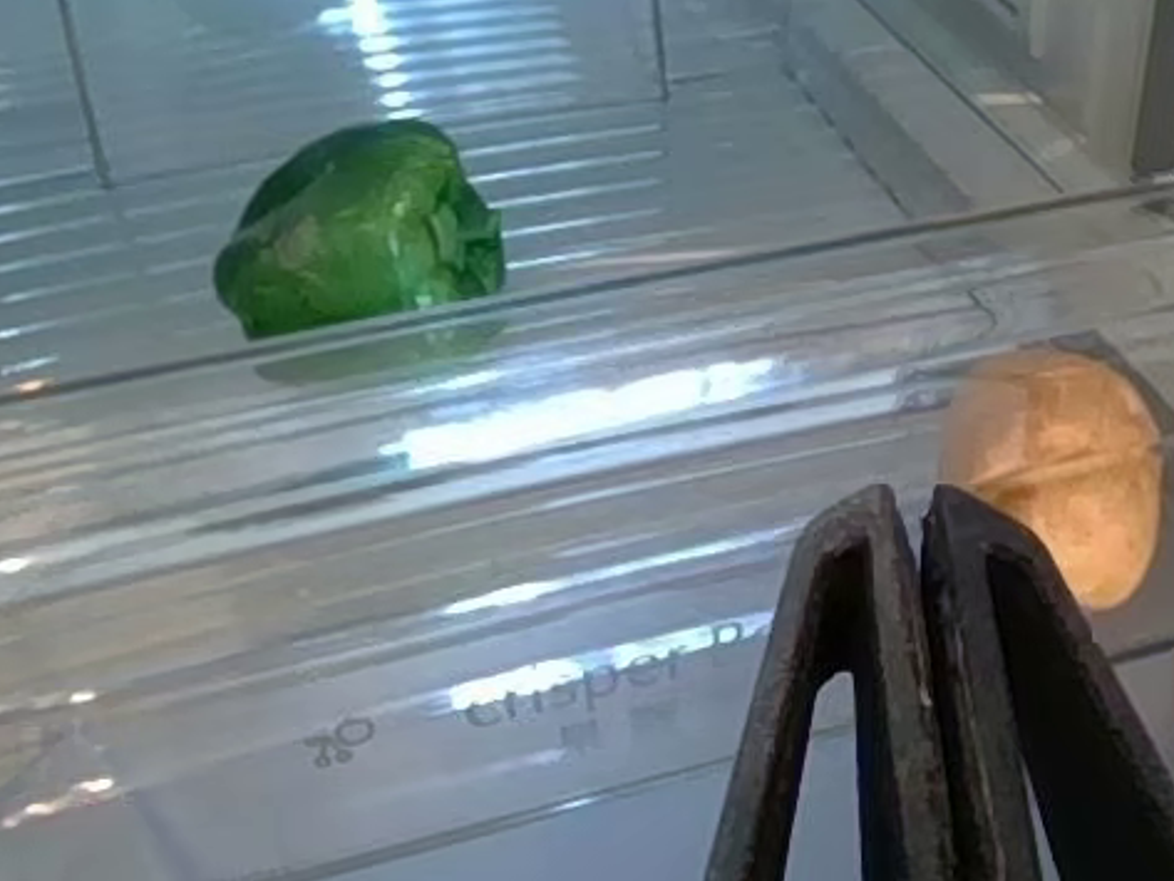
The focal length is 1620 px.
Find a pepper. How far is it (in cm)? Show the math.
Position in the image: (358, 232)
Edges: (221, 248), (484, 199)
Size in pixels = sqrt((484 - 221)^2 + (248 - 199)^2) = 268 px
Real size ≈ 8.5 cm
Distance from the camera = focal length * real size / size in pixels = 1620 * 8.5 / 268 = 51.4 cm
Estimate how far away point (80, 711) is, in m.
0.356
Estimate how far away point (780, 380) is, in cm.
37.4
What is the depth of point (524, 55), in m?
0.720
